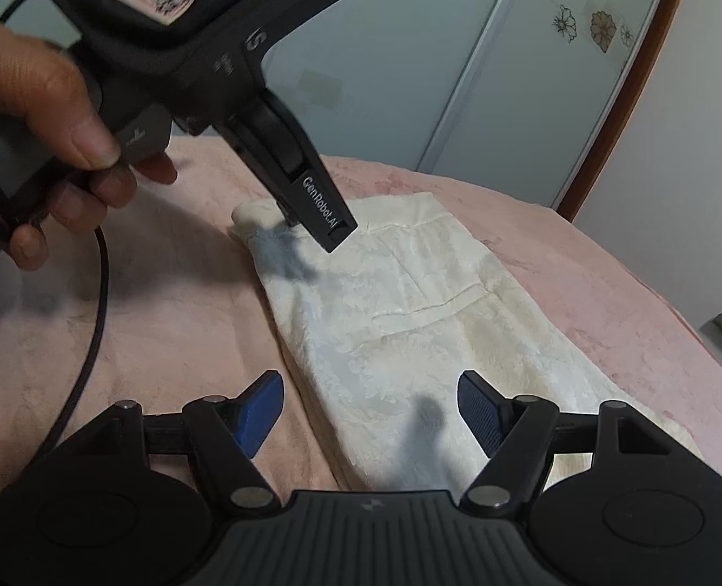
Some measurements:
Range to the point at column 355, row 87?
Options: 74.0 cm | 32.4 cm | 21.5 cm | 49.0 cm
74.0 cm
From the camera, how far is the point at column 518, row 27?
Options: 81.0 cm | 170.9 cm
81.0 cm
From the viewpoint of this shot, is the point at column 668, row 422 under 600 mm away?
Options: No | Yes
Yes
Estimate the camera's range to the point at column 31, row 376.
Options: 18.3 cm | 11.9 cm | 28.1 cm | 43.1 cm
11.9 cm
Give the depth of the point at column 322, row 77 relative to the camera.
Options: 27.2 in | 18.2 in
27.2 in
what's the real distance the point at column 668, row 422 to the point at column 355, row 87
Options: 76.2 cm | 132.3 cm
76.2 cm
